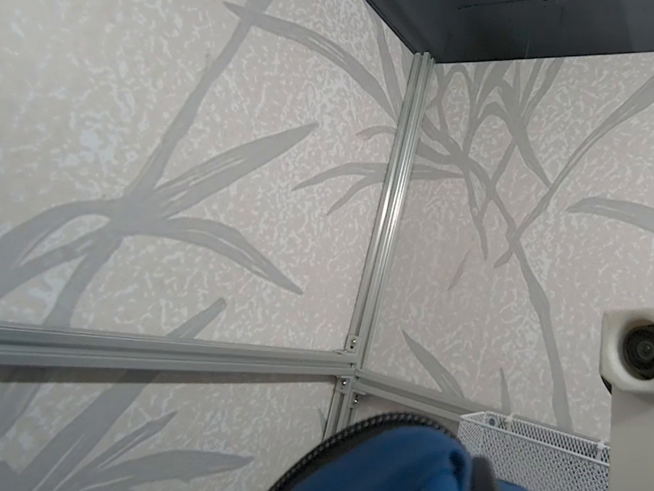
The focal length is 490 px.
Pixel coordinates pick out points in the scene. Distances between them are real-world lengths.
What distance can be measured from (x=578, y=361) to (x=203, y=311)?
0.513 metres

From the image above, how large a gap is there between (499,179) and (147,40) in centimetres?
53.1

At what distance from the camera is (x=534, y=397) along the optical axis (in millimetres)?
684

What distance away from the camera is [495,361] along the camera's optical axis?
734 millimetres

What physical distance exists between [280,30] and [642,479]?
67.2 centimetres

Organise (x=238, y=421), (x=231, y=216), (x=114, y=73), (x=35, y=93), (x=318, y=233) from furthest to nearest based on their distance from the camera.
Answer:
(x=318, y=233)
(x=238, y=421)
(x=231, y=216)
(x=114, y=73)
(x=35, y=93)

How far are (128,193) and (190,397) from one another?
0.821ft

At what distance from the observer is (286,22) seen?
0.710 meters

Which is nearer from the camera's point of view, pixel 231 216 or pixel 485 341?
pixel 231 216

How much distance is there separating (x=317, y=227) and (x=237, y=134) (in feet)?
0.634

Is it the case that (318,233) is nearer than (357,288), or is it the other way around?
(318,233)

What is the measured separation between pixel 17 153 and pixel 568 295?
663 millimetres

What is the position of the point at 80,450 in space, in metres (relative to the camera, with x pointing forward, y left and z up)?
(0.607, 0.237, -0.194)

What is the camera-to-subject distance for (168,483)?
0.687 meters

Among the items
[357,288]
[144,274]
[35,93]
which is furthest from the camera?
[357,288]

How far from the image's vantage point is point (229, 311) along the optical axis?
715mm

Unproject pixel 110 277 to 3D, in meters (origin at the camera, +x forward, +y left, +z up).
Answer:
(0.601, 0.214, -0.028)

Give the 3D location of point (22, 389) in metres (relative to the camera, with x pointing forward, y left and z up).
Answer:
(0.561, 0.268, -0.121)

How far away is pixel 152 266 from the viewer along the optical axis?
2.069 ft

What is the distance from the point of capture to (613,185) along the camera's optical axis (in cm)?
65.9

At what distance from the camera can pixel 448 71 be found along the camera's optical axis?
906 mm

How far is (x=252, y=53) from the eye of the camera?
2.235 ft
